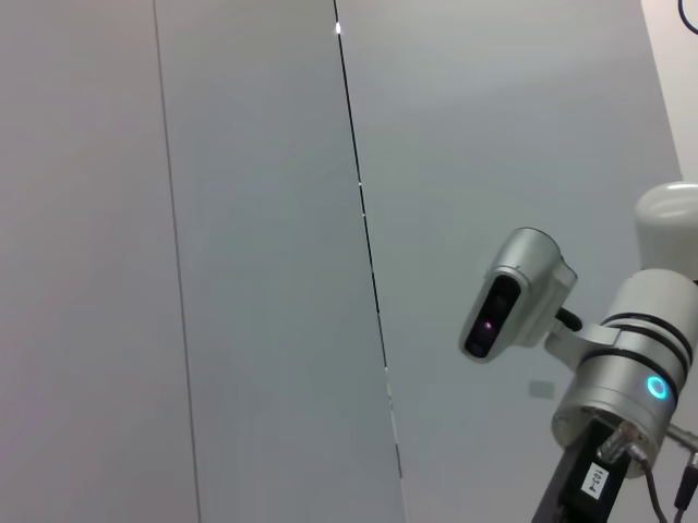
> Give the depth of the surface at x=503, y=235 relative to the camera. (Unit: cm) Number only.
81.9
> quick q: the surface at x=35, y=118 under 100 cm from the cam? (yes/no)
yes
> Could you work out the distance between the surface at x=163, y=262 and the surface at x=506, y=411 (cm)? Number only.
48.0
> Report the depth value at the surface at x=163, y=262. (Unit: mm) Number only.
537
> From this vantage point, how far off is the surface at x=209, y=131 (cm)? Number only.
62.5
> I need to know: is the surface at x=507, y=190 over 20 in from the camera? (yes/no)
yes
